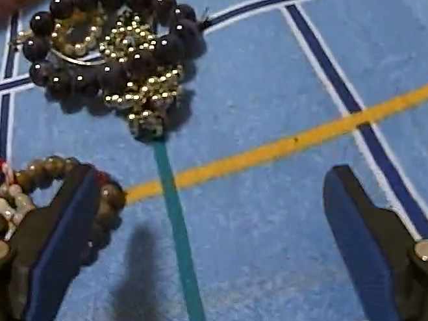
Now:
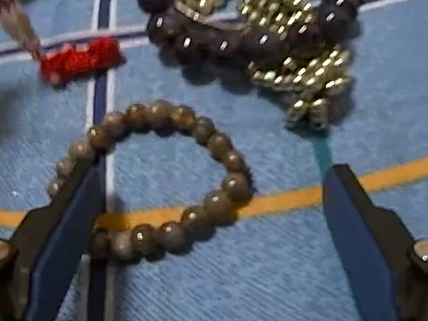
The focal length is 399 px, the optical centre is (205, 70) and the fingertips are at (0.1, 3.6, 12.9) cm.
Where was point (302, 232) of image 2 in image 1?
[141, 218]
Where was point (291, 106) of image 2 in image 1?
[130, 119]
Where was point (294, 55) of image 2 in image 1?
[134, 79]
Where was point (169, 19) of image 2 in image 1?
[45, 63]
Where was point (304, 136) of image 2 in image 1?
[147, 143]
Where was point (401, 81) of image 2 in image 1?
[237, 87]
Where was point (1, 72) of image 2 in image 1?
out of view
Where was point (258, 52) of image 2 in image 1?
[103, 81]
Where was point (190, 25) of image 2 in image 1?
[66, 65]
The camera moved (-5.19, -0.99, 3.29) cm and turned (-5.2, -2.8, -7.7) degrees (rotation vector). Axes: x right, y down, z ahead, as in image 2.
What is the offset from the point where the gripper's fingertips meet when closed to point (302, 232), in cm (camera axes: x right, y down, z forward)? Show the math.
Same point in image 1: (141, 218)
Lens distortion: too large to triangulate
Depth ~ 10.9 cm
Right of the camera ~ 2.9 cm
Down from the camera ~ 4.8 cm
Offset = (right, down, depth) - fingertips = (2.9, 4.8, 10.9) - (0.1, 3.6, 12.9) = (2.8, 1.2, -2.0) cm
If I closed now, would that point be between the fingertips? maybe
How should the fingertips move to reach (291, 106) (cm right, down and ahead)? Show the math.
Same point in image 1: (130, 119)
Lens distortion: small
With the camera's turn undone = (130, 119) rotated by (5.2, 2.8, 7.7) degrees = (147, 73)
Disparity in x = 147 - 291 = -144 px
Pixels from centre = 147 - 205 = -58 px
Depth = (focal length * move right - pixels from centre * move ahead) / disparity = (399 * (-5.19) - (-58) * 3.29) / (-144) = (-2070.81 - (-190.82)) / (-144) = -1879.99 / (-144) = 13.1 cm
Right of the camera = (x - centre x) * depth / focal length = (291 - 205) * 13.1 / 399 = 2.8 cm
Down from the camera = (y - centre y) * depth / focal length = (106 - 70) * 13.1 / 399 = 1.2 cm
Offset = (right, down, depth) - fingertips = (2.8, 1.2, 13.1) - (0.1, 3.6, 12.9) = (2.7, -2.4, 0.2) cm
If I closed now, would that point be between the fingertips? no
